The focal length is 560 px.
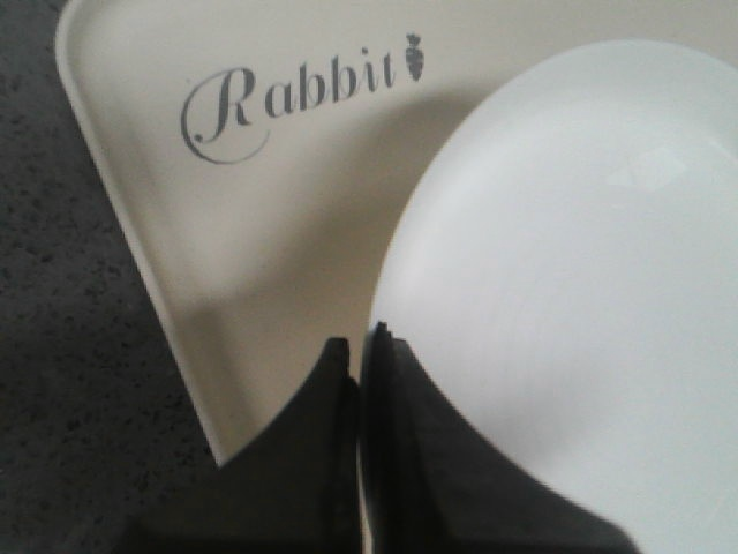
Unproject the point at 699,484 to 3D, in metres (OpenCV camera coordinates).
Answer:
(0.106, 0.075, 0.183)

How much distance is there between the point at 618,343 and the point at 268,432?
130mm

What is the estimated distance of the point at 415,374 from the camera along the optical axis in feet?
0.33

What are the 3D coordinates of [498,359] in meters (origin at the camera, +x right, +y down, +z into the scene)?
(0.037, 0.031, 0.163)

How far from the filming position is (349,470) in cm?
8.5

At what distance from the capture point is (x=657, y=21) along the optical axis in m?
0.28

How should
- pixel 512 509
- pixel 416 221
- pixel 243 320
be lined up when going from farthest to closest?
1. pixel 243 320
2. pixel 416 221
3. pixel 512 509

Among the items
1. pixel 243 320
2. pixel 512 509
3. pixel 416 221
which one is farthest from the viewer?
pixel 243 320

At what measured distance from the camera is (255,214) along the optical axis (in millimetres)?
187

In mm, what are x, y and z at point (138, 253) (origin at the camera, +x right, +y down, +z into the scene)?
(-67, 1, 164)

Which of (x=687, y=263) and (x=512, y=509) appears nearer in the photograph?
(x=512, y=509)

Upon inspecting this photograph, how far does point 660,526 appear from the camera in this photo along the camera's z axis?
0.583ft

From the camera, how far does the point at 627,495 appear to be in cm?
17.5

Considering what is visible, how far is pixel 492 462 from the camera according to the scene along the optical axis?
75mm

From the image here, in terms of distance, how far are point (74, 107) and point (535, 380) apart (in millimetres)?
157

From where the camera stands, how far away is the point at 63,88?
0.583 ft

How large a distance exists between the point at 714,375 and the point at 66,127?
22.1 cm

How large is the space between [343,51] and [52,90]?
9.8cm

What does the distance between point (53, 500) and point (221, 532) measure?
5.13 inches

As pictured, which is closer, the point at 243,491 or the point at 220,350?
the point at 243,491

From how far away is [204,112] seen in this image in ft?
0.62

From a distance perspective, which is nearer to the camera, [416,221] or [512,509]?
[512,509]

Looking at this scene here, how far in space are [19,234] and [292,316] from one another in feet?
0.27
